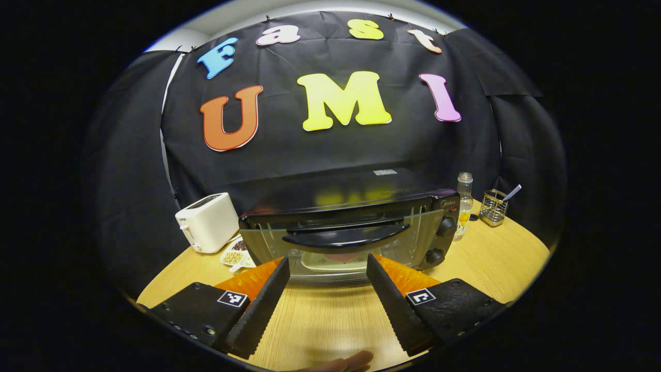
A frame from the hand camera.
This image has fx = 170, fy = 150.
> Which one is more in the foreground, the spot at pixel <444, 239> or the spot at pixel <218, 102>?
the spot at pixel <444, 239>
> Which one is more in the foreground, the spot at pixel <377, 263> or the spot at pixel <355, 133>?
the spot at pixel <377, 263>
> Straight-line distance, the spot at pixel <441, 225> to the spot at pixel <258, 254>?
approx. 0.280 m
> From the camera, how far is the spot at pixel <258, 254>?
approx. 0.221 m
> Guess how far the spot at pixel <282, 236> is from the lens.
approx. 0.200 m
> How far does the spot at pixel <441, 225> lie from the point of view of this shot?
approx. 0.194 m
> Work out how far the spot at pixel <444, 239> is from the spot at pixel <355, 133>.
approx. 0.488 m
